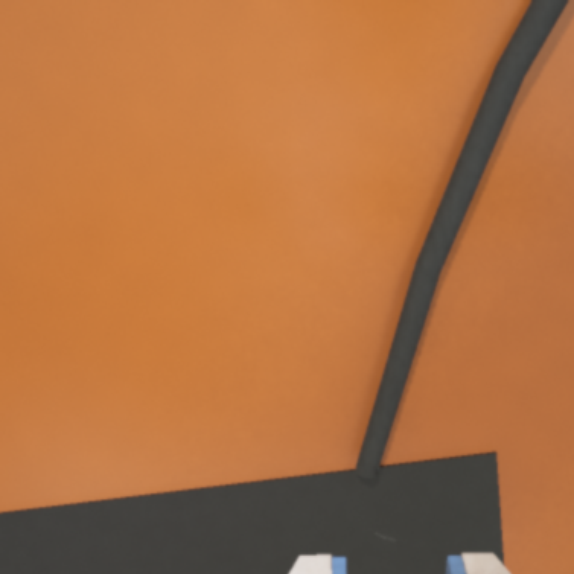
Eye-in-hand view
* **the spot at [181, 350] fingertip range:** 74 millimeters
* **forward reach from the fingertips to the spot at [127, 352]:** 61 millimeters
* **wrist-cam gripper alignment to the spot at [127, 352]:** left 55 millimeters, then up 4 millimeters
